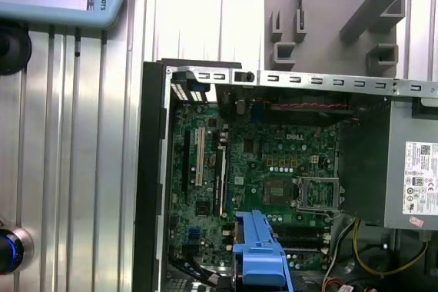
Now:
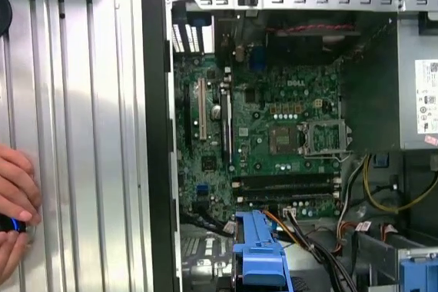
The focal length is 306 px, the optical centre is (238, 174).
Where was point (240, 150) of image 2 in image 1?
[233, 198]
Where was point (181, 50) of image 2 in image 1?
[185, 98]
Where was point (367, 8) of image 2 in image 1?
[361, 91]
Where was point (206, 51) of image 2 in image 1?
[209, 100]
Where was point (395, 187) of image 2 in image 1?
[385, 246]
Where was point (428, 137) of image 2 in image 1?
[413, 218]
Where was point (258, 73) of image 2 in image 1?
[258, 124]
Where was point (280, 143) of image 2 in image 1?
[273, 194]
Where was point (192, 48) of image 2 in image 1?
[195, 98]
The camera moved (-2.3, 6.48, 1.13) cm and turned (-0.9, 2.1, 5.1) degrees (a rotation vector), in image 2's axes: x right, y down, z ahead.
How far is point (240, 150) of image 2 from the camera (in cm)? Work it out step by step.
Match in image 1: (233, 198)
Lens distortion: small
Without the rotation = (233, 198) rotated by (0.9, -2.1, -5.1) degrees = (224, 194)
Parallax in y = 194 − 150 = 44 px
Pixels from centre = 194 − 174 = 20 px
Depth = (focal length × move down − pixels from centre × move ahead) ÷ parallax = (306 × 6.48 − 20 × 1.13) ÷ 44 = (1982.88 − 22.6) ÷ 44 = 1960.28 ÷ 44 = 44.6 cm
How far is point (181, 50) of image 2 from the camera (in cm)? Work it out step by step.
Match in image 1: (185, 98)
Lens distortion: small
Without the rotation = (185, 98) rotated by (0.9, -2.1, -5.1) degrees = (166, 98)
Parallax in y = 98 − 50 = 48 px
Pixels from centre = 98 − 174 = -76 px
Depth = (focal length × move down − pixels from centre × move ahead) ÷ parallax = (306 × 6.48 − (-76) × 1.13) ÷ 48 = (1982.88 − (-85.88)) ÷ 48 = 2068.76 ÷ 48 = 43.1 cm
